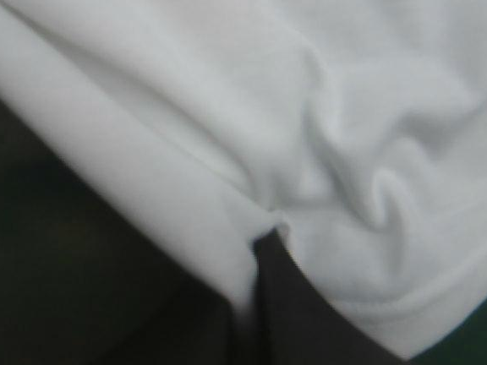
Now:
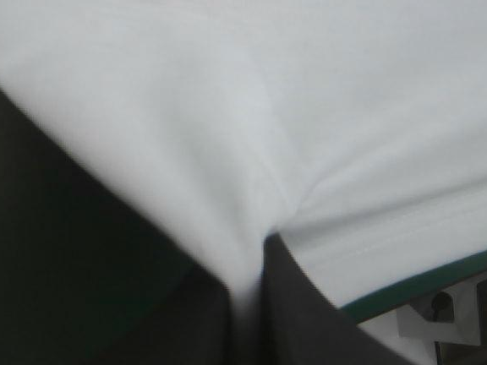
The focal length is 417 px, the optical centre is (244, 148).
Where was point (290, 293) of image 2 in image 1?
on the gripper
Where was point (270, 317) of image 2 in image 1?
on the gripper
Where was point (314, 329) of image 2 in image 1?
on the gripper
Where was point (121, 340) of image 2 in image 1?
on the gripper
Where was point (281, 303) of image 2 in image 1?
on the gripper
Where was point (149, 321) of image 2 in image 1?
on the gripper
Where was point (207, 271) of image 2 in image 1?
on the gripper
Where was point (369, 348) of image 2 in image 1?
on the gripper
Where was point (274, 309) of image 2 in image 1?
on the gripper
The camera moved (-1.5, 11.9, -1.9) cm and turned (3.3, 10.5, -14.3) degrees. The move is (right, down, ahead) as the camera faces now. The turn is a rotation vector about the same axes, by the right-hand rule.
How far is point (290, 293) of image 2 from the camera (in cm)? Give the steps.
In image 1: it moves with the camera, so can't triangulate
Estimated depth ≈ 8.2 cm
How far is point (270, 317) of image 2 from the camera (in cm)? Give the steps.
In image 1: it moves with the camera, so can't triangulate
Estimated depth ≈ 7.9 cm
